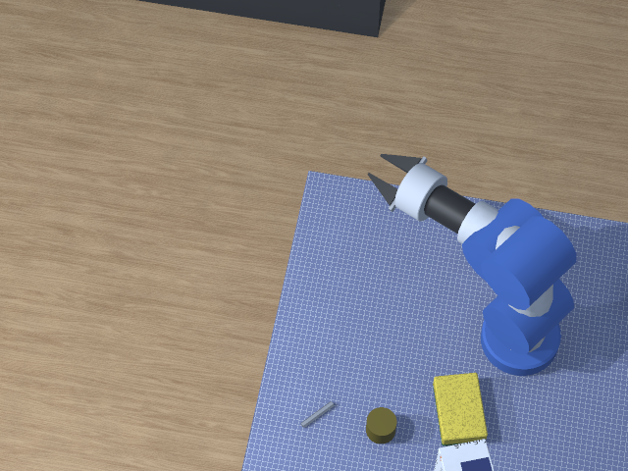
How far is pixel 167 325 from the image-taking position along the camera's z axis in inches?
130.84

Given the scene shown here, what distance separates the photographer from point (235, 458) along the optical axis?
317.9 centimetres

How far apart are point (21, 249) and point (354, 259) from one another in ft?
3.678

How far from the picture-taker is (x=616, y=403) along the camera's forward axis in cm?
243.5

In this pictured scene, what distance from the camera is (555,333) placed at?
2.456 meters

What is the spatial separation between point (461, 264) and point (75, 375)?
3.528ft

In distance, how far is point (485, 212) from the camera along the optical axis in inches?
92.85

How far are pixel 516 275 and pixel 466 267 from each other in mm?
343

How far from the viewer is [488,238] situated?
2.321 meters

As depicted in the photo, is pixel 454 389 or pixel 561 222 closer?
pixel 454 389

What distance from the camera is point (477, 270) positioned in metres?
2.388

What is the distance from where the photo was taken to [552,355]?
8.006ft

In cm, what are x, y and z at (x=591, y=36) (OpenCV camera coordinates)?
(67.2, -48.2, 368.1)

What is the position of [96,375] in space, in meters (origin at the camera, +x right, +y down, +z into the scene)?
(-0.468, 0.301, 3.268)

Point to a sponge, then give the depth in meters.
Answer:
[459, 408], 2.400 meters

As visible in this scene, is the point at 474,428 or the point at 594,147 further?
the point at 594,147

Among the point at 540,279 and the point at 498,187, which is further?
the point at 498,187

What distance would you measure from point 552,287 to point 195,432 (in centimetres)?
113.7
